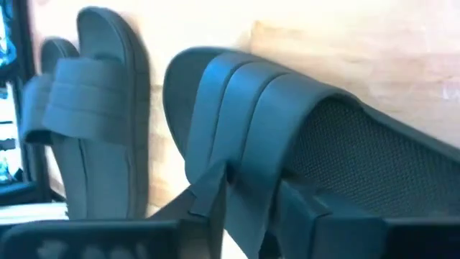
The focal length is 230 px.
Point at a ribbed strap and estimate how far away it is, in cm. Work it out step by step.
Pixel: (87, 111)
Edge pixels: (83, 138), (95, 59)
Span in pixels = sqrt((95 - 83)^2 + (138 - 59)^2) = 80 px
Actual span: about 6.6 cm
Distance = focal length * actual span / span in pixels = 230 * 6.6 / 80 = 19.0 cm
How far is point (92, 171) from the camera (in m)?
0.26
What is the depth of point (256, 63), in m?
0.10
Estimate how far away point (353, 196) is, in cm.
10.9
